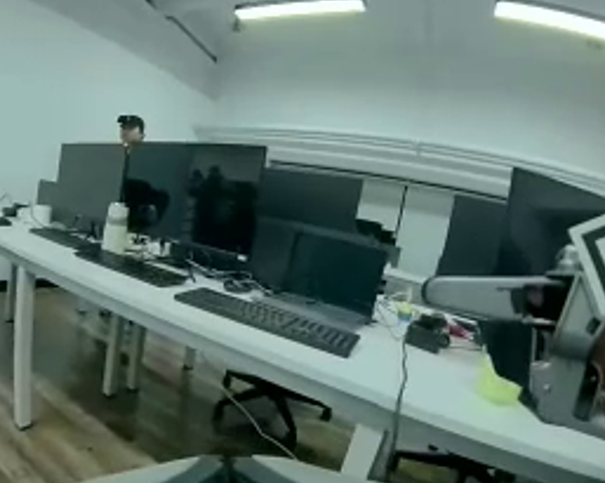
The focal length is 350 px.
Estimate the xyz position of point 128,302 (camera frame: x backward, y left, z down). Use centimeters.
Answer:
(-76.0, 40.8, 14.1)

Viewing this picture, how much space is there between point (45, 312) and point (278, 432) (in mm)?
2019

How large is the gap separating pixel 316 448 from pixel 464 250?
3.667ft

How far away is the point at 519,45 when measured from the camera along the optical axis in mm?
3382

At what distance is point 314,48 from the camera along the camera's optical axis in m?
4.259

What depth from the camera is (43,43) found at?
7.881 ft

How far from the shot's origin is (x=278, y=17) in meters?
4.330

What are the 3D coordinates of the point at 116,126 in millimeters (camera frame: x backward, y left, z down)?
(-3339, 1887, -1265)

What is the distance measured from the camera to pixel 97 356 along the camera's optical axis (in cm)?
183.2

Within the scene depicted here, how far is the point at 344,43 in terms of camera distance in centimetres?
410.7

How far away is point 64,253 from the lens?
3.498ft

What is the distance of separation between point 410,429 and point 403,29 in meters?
4.348

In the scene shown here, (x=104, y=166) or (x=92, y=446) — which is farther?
(x=104, y=166)

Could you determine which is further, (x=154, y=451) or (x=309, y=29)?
(x=309, y=29)

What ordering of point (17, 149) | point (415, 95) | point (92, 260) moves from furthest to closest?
point (415, 95) > point (17, 149) > point (92, 260)

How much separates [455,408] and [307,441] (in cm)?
125.4

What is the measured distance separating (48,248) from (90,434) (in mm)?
804

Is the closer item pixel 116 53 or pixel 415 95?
pixel 116 53

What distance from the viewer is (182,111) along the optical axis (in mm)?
4336

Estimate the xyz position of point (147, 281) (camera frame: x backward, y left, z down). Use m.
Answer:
(-0.930, 0.435, 0.108)

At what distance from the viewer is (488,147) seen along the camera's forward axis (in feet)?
11.887

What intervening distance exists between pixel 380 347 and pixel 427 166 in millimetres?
3460

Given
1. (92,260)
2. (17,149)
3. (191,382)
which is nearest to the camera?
(92,260)
